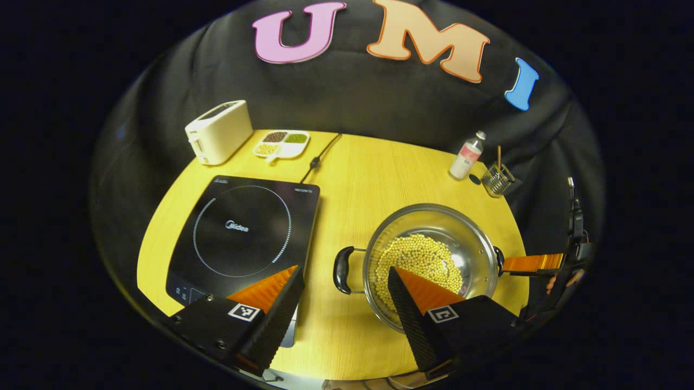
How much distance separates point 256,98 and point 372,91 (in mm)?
381

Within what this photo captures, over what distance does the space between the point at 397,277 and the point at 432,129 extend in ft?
1.866

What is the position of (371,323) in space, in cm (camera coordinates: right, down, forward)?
(3.9, 23.3, 21.3)

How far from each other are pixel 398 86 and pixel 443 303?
556 mm

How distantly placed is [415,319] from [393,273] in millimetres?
69

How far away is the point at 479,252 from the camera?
248 mm

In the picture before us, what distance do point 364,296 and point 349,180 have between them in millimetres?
298

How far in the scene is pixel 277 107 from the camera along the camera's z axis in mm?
467

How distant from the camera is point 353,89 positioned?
0.413m

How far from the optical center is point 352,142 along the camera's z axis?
0.542m

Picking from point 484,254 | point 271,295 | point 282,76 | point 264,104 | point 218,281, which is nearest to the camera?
point 271,295

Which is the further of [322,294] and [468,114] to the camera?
[468,114]

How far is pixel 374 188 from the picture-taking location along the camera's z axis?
421mm

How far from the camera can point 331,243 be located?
31.2 centimetres

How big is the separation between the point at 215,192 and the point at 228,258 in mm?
171

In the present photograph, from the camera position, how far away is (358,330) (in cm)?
20.3

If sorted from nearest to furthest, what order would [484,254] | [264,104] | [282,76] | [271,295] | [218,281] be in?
[271,295] < [218,281] < [484,254] < [282,76] < [264,104]

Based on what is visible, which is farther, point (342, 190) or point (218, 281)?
point (342, 190)

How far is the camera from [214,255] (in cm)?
20.4

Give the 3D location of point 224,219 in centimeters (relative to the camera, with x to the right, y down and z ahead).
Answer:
(-22.1, 4.0, 25.2)

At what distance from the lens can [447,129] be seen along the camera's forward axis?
49.0cm

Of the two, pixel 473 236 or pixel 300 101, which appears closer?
pixel 473 236

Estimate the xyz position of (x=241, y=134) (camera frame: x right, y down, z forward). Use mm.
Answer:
(-342, -236, 443)
